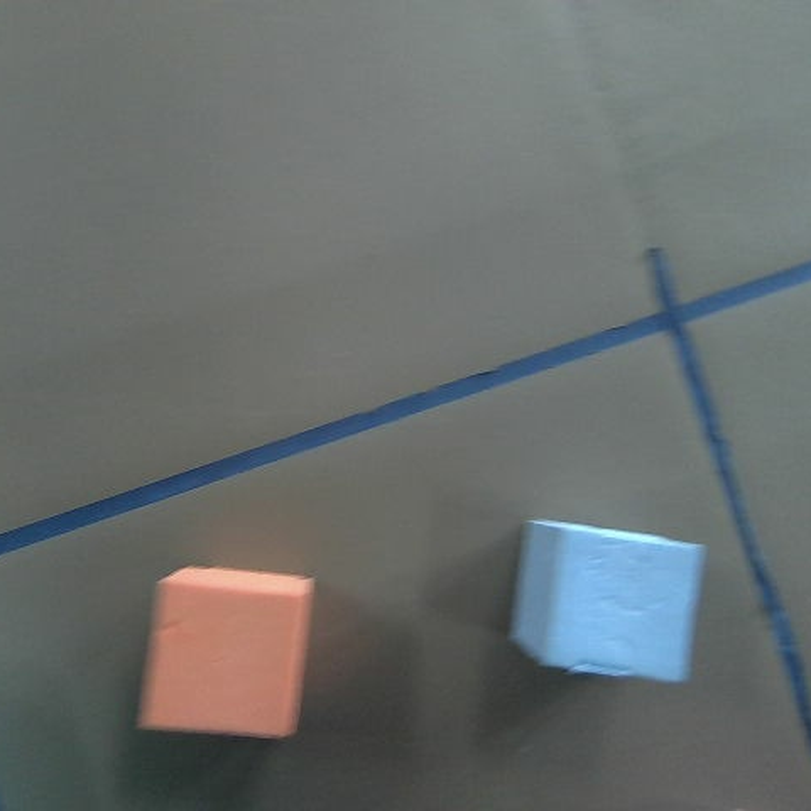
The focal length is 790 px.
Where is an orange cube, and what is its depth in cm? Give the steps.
Location: (223, 674)
Edges: (218, 731), (234, 570)
Size in pixels = sqrt((234 - 218)^2 + (731 - 570)^2) = 162 px
Physical size: about 6.7 cm
Distance from the camera = focal length * physical size / size in pixels = 790 * 6.7 / 162 = 32.7 cm
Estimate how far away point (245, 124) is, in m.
0.414
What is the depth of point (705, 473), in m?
0.405
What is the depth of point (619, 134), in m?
0.418
